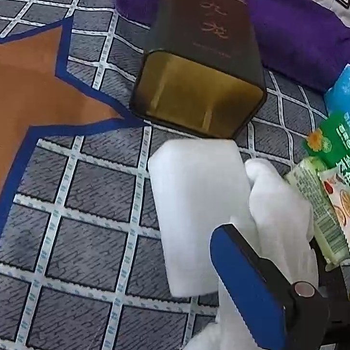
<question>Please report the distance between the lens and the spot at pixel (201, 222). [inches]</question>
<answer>About 5.7 in.</answer>
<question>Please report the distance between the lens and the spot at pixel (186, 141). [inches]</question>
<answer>About 6.3 in.</answer>
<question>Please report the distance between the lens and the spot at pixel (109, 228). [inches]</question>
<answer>About 6.2 in.</answer>
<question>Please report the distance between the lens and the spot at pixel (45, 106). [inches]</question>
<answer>About 7.0 in.</answer>
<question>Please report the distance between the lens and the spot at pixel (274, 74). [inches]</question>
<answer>About 11.6 in.</answer>
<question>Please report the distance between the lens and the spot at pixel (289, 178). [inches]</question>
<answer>About 7.9 in.</answer>
